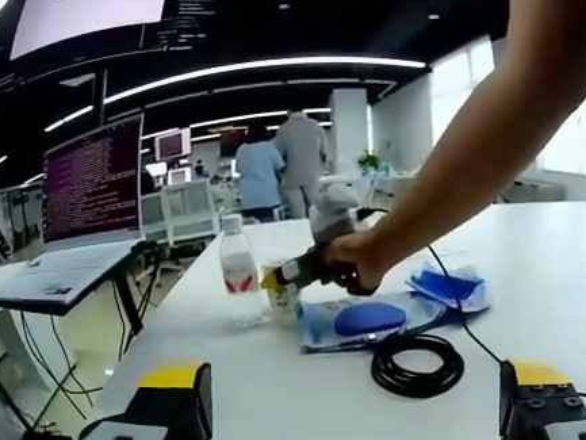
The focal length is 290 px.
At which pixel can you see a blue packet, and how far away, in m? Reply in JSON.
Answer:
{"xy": [451, 289], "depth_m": 0.399}

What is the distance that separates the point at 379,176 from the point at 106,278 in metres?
3.439

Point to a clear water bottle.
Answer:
(240,278)

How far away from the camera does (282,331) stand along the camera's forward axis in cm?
42.4

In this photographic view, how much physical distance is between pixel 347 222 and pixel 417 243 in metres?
0.114

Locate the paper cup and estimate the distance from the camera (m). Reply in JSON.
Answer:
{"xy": [284, 291], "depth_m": 0.446}

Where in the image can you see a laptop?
(94, 202)

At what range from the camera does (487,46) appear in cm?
252.2

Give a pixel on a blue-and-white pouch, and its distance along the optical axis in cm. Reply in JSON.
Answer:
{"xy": [362, 321], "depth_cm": 39.8}

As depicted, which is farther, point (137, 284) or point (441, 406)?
point (137, 284)

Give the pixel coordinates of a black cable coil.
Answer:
(418, 367)

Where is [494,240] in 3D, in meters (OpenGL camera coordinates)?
(0.597, -0.051, -0.702)

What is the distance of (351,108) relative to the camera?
18.973ft

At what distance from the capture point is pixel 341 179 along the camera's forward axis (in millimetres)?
3450

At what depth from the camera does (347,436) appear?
214mm

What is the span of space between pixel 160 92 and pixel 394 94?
483.4cm

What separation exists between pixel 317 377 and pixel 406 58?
4.991 m

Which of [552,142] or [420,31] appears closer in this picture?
[552,142]

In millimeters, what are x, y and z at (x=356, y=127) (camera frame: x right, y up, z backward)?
(1312, 2011, -5890)

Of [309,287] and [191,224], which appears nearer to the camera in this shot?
[309,287]

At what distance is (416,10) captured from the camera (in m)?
2.535

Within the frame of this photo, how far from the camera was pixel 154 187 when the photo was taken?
2717 millimetres

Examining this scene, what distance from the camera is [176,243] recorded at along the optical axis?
252.8 centimetres
